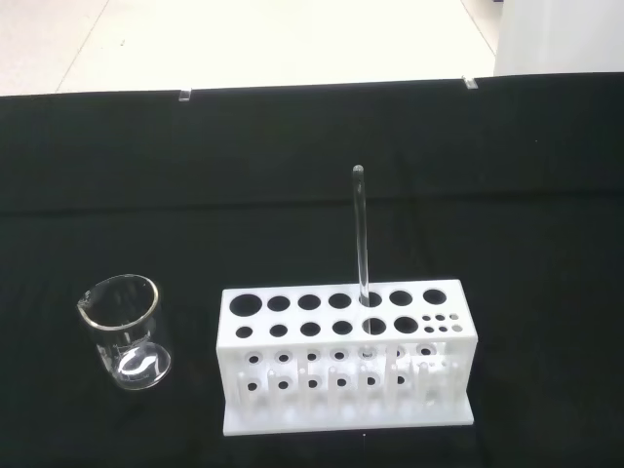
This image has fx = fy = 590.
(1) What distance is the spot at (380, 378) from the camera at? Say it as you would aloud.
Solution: Fifty-six centimetres.
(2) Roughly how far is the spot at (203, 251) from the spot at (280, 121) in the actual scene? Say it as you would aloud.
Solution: Thirty-two centimetres.
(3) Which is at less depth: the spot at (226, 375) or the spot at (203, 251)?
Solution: The spot at (226, 375).
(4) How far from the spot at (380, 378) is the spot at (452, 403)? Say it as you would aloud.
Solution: Seven centimetres.
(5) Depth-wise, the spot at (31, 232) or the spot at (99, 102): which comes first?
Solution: The spot at (31, 232).
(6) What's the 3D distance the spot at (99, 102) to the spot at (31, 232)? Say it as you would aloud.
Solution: Thirty-four centimetres.
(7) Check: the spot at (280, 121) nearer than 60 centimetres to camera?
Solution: No.
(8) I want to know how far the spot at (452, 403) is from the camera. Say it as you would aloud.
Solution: Fifty-six centimetres.
